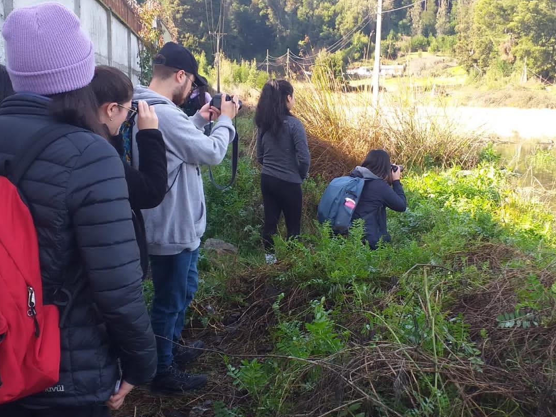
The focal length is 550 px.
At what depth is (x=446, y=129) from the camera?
32.0 ft

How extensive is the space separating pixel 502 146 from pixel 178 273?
568 inches

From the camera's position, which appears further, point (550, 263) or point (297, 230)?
point (297, 230)

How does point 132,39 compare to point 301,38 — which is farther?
point 301,38

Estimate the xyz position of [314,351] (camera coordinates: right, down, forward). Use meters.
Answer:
(0.16, 0.65, 2.47)

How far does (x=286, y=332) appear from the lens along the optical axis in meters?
2.71

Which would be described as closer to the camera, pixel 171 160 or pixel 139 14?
pixel 171 160

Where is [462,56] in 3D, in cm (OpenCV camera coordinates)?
(1347, -1112, 4005)

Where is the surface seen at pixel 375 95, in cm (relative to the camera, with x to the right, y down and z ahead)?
(178, -206, 1003)

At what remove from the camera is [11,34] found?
1.47 m

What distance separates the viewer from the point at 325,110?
9125mm

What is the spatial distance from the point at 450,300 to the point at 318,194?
4.60 metres

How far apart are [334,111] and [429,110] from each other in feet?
6.43

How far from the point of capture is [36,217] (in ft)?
4.51

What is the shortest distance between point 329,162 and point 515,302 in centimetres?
626

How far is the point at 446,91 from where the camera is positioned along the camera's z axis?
34.6 ft

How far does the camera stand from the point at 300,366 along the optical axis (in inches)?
92.3

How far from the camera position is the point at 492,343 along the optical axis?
90.3 inches

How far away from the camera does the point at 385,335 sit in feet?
7.90

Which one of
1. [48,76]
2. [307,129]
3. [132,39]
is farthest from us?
[132,39]

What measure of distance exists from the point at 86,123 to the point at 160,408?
1851 millimetres

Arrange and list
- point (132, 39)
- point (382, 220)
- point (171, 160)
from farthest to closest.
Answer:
point (132, 39)
point (382, 220)
point (171, 160)

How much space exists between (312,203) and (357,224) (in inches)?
121
